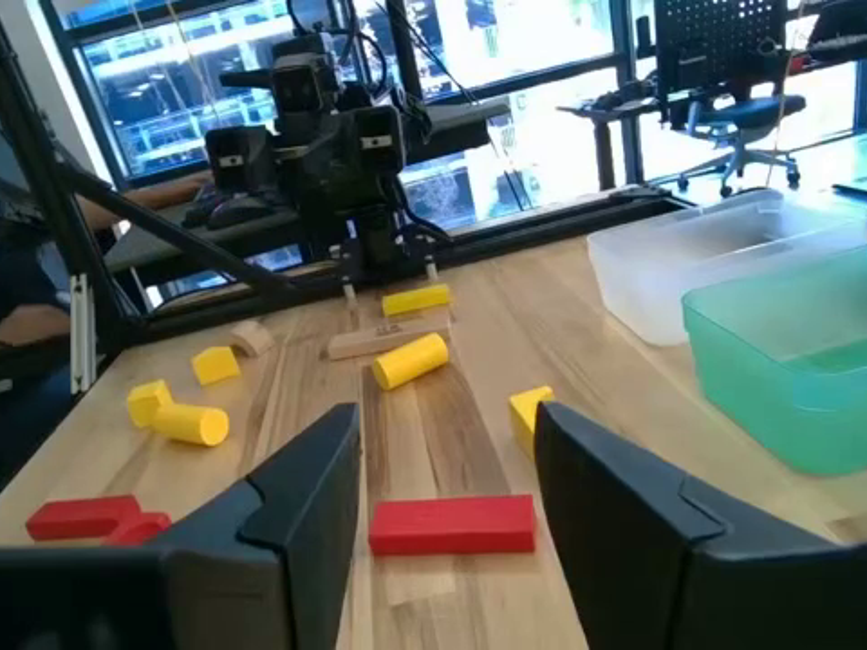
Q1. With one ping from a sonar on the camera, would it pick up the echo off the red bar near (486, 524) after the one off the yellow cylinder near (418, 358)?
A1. no

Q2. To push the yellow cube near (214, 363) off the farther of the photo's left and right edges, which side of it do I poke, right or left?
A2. left

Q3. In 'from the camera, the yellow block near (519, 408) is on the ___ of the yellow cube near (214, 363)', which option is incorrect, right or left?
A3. left

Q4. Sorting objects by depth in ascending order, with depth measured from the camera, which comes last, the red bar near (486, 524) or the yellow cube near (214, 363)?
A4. the yellow cube

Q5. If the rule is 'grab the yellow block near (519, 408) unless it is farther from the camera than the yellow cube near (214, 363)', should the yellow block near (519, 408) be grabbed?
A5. yes

